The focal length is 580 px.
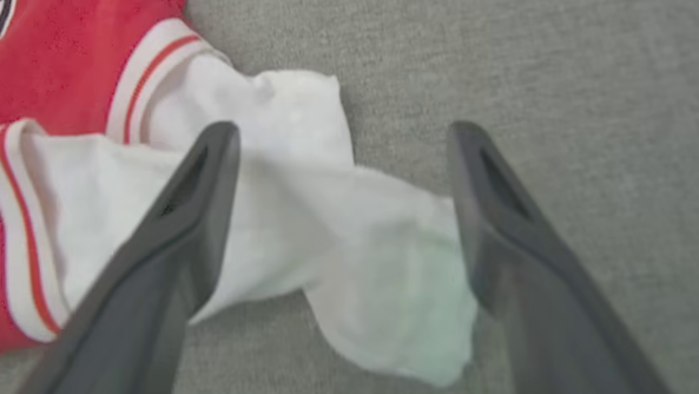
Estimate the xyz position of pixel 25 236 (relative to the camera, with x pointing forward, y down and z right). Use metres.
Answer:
(0.159, 0.011, -0.089)

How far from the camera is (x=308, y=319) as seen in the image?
161 mm

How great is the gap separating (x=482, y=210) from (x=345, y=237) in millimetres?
64

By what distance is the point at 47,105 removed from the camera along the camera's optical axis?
189 mm

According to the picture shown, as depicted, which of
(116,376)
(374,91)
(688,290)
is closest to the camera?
(116,376)

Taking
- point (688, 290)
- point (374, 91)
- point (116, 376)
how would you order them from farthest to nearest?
point (374, 91) > point (688, 290) > point (116, 376)

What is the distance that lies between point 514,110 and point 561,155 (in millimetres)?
18

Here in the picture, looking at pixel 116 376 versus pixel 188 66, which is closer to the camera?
pixel 116 376

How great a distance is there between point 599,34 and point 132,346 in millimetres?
152

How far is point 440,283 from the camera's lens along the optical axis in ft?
0.476

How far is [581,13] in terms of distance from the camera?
16.8 cm

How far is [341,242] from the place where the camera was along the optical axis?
0.149 metres

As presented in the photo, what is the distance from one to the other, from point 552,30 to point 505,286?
0.367 ft

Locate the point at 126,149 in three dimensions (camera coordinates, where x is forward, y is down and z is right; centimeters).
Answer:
(15.8, -1.3, -6.2)

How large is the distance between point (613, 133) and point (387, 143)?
6.2cm

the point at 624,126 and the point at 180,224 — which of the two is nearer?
the point at 180,224

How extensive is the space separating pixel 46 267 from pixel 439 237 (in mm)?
104

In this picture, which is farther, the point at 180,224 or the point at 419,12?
the point at 419,12

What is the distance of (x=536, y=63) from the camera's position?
166mm

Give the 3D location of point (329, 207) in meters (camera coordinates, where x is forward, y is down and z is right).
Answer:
(0.149, 0.002, -0.005)

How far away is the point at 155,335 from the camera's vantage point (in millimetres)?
75

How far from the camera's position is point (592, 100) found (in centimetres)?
16.0

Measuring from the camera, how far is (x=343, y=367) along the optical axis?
0.514 ft
